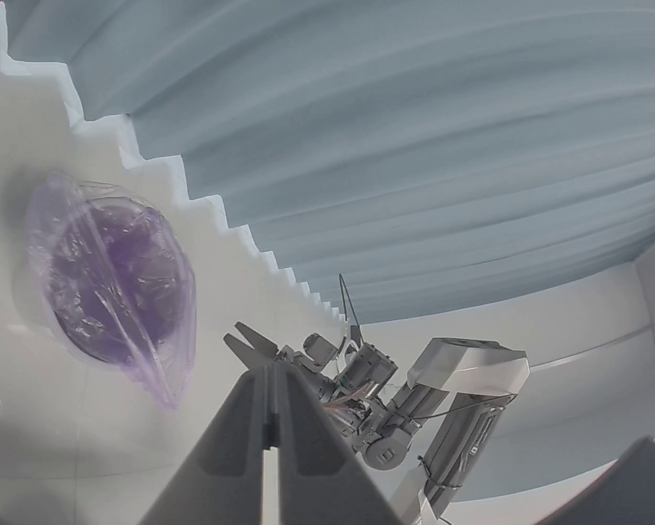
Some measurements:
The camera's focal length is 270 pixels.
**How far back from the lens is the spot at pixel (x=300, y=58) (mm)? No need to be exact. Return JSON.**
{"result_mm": 404}

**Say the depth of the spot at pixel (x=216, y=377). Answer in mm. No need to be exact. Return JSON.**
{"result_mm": 766}

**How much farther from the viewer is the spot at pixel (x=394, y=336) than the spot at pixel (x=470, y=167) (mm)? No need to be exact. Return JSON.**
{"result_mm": 1667}

